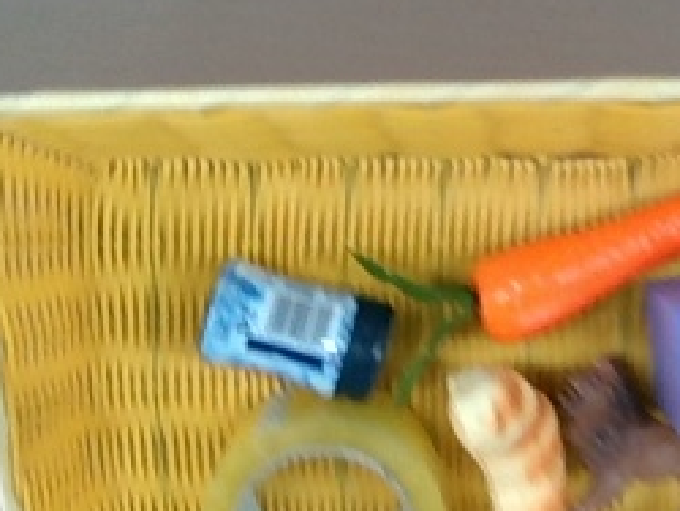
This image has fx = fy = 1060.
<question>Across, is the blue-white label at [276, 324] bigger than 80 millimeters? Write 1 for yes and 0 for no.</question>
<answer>0</answer>
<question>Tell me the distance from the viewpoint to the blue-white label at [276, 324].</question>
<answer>About 45.0 centimeters</answer>
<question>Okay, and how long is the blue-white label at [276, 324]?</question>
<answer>About 6.0 centimeters</answer>
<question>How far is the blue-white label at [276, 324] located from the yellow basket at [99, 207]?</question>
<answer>About 10.0 centimeters</answer>
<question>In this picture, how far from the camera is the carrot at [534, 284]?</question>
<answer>About 45.8 centimeters</answer>
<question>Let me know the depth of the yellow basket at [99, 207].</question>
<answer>About 47.0 centimeters</answer>
